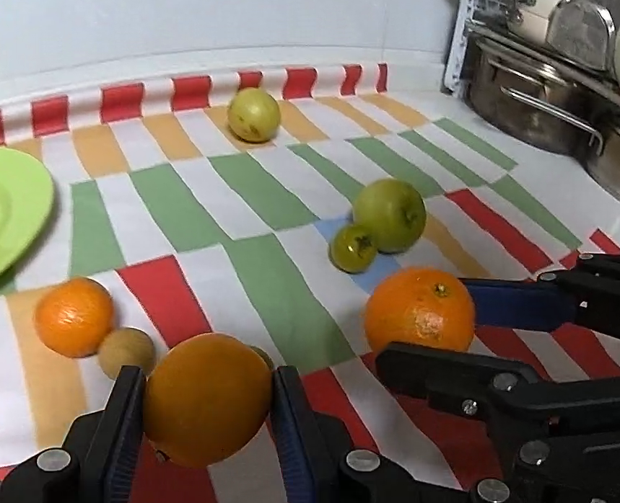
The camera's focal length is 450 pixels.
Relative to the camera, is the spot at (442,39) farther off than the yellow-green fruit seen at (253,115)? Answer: yes
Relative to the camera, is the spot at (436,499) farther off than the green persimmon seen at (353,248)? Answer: no
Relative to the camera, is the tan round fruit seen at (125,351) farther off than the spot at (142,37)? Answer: no
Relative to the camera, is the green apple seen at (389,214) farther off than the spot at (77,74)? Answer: no
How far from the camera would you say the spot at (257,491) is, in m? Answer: about 0.164 metres
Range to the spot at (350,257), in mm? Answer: about 270 millimetres
